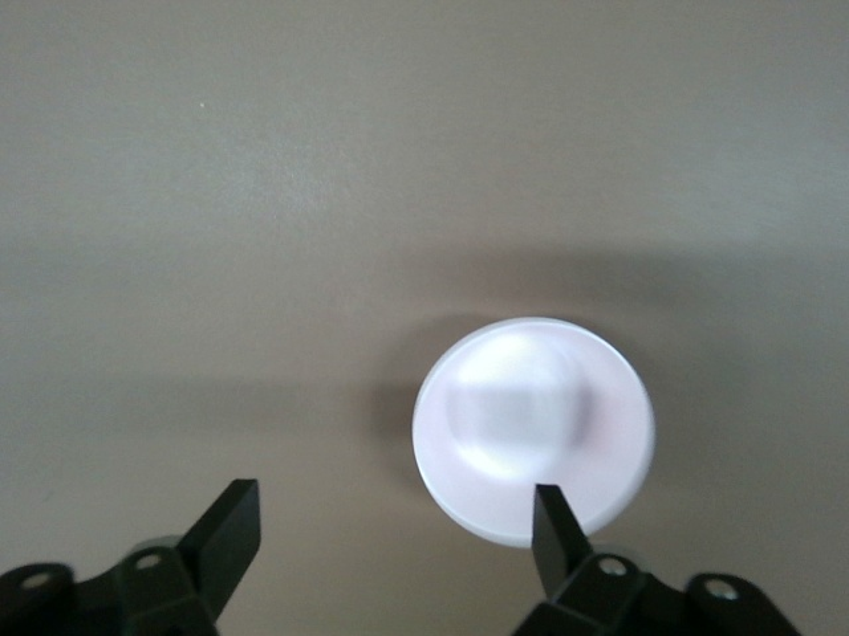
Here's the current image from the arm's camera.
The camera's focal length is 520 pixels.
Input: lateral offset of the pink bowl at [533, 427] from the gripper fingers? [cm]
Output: About 7.0 cm to the right.
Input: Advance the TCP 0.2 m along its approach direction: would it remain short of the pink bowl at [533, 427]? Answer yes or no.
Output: no
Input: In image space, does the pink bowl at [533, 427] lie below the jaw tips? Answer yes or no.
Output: No.
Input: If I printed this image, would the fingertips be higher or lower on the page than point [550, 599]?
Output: In the image, the fingertips appear higher than point [550, 599].
